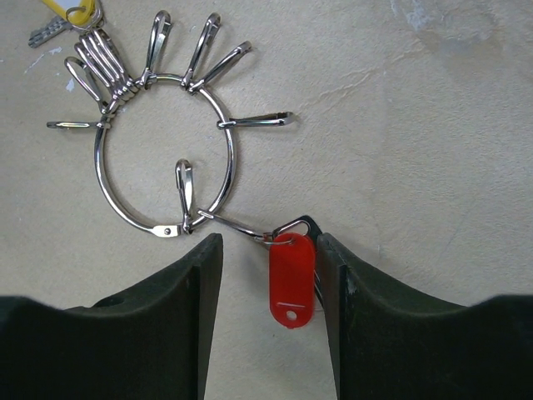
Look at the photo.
From the viewpoint of someone standing in front of the camera but facing away from the lens, on which side, right or left, does the red key at (291,262) sit relative to the silver key at (39,37)? Answer: right
When handing tools across in bottom-to-top image order, which of the silver key at (39,37) or the red key at (291,262) passes over last? Answer: the silver key
To put the red key at (291,262) on the opposite side of the silver key at (39,37) in the camera's view, should it be moved right or left? Answer: left
With pixel rows counted downward from the top edge, which has the smaller row number, the silver key at (39,37) or the red key at (291,262)? Answer: the silver key
